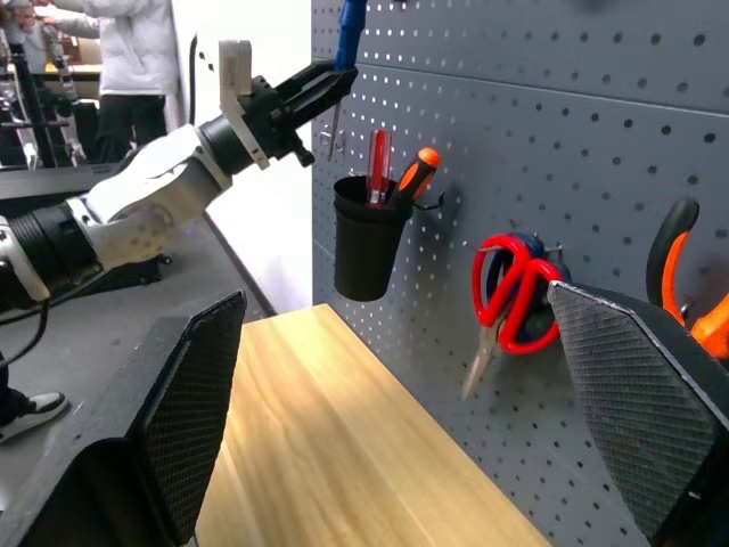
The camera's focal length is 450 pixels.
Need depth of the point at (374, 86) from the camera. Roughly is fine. around 53 centimeters
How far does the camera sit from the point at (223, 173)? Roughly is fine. around 36 centimeters
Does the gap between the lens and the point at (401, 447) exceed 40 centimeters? yes
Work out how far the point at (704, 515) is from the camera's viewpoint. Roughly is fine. around 6 centimeters
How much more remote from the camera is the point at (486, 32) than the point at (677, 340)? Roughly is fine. around 30 centimeters
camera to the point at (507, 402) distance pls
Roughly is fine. around 47 centimeters
